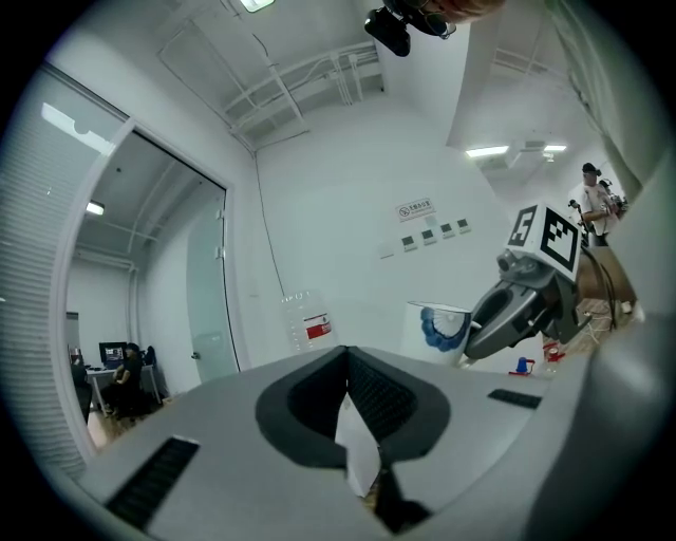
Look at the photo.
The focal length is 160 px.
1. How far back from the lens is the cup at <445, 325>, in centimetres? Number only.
12.8
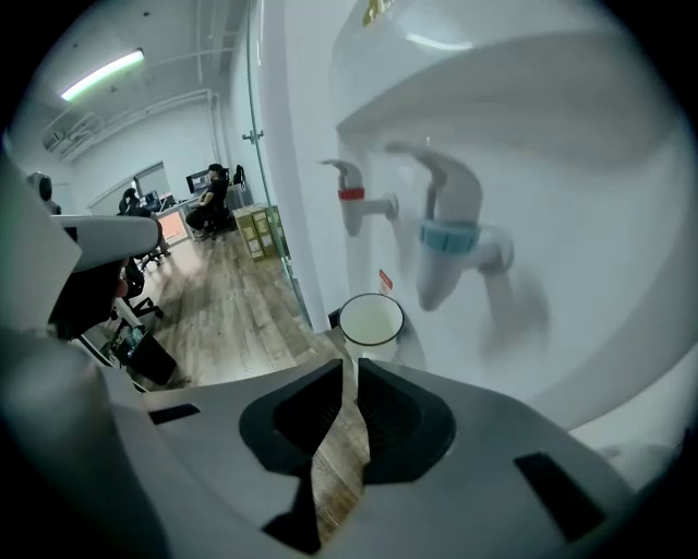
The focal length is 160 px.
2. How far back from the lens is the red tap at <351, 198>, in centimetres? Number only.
13.7
